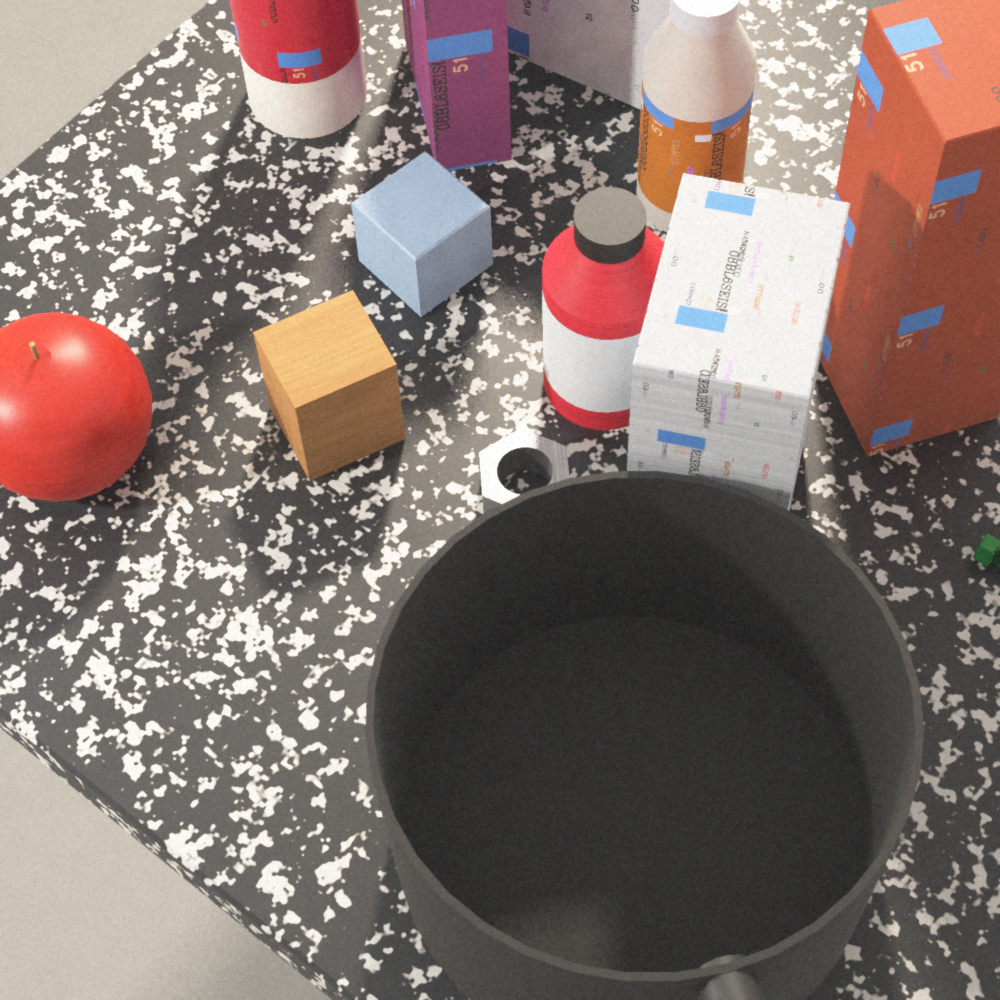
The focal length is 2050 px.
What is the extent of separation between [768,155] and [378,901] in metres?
0.42

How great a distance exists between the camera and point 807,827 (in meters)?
0.83

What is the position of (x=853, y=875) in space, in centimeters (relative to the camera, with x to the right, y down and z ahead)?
(14.1, 15.0, 82.0)

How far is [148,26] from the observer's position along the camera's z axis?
77.75 inches

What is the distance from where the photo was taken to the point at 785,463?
773 mm

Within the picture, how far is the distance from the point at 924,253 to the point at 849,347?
0.369 feet

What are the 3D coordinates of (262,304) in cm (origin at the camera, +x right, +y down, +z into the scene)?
(-11.3, -9.3, 97.4)

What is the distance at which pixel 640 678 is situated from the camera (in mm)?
866

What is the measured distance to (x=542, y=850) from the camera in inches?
32.61

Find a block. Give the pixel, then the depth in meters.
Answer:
(331, 384), 0.877 meters

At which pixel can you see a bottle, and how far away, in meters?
(694,102), 0.906 meters

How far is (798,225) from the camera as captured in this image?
771 mm

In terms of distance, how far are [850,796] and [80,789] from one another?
32.3cm

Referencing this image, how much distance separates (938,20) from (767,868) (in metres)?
0.34

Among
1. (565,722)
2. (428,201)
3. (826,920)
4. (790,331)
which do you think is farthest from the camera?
(428,201)

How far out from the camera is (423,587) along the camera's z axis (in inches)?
30.41

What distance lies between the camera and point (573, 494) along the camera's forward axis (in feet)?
2.60

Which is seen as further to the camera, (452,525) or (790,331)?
(452,525)

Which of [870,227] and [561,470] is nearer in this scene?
[870,227]
